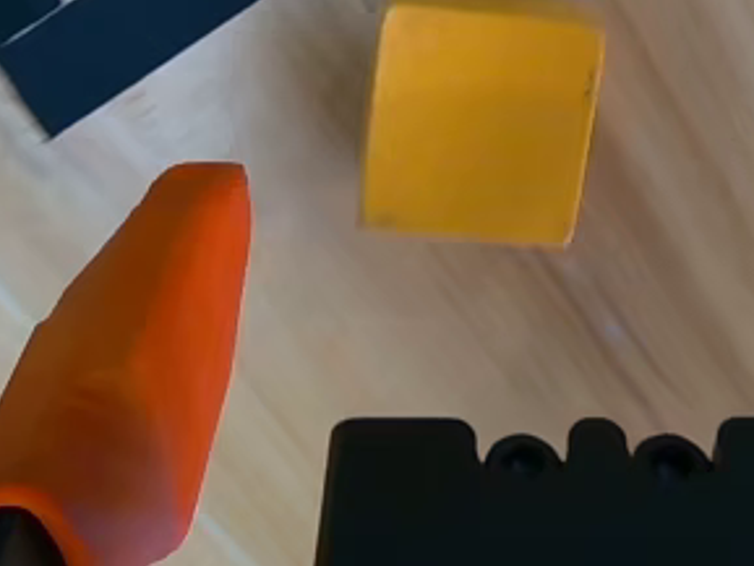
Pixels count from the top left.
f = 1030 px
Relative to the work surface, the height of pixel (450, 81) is 35 mm.
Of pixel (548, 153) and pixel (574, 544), pixel (548, 153) is lower.
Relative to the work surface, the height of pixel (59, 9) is 0 mm.
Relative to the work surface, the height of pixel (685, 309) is 0 mm.
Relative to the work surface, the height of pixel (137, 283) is 102 mm.
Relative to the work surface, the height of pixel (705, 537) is 149 mm.
